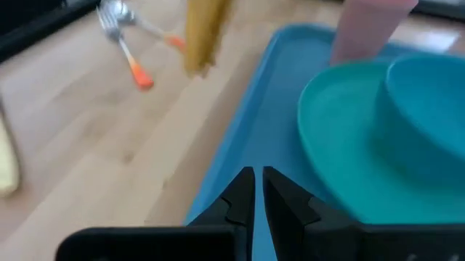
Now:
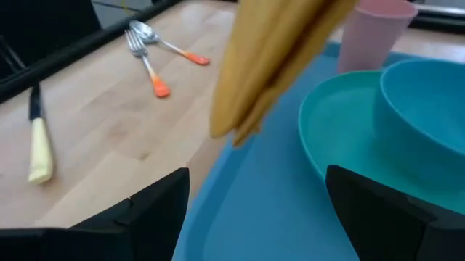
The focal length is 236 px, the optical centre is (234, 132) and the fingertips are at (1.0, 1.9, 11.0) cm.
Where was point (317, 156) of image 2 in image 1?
[318, 152]
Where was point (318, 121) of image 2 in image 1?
[317, 114]
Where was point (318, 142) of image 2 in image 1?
[317, 137]
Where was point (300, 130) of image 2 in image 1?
[299, 123]
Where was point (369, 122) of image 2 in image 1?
[369, 117]
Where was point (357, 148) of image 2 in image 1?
[355, 144]
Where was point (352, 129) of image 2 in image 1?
[350, 123]
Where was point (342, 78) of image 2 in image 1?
[339, 69]
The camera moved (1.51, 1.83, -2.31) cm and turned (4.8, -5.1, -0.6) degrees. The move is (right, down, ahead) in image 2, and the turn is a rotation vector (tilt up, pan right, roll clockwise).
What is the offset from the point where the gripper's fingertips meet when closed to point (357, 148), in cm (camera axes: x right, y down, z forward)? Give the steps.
In image 1: (355, 144)
Lens distortion: small
With the camera's turn undone = (355, 144) rotated by (-4.8, 5.1, 0.6) degrees = (384, 167)
Shift in x = 384 - 357 = 27 px
Pixels from centre = 384 - 234 = 150 px
Depth = (focal length * move right - pixels from centre * move ahead) / shift = (236 * 1.51 - 150 * (-2.31)) / 27 = (356.36 - (-346.5)) / 27 = 702.86 / 27 = 26.0 cm
Right of the camera ~ 13.7 cm
Down from the camera ~ 1.8 cm
Offset = (right, down, depth) - fingertips = (13.7, 1.8, 26.0) - (1.0, 1.9, 11.0) = (12.7, -0.1, 15.0) cm
Between the fingers? no
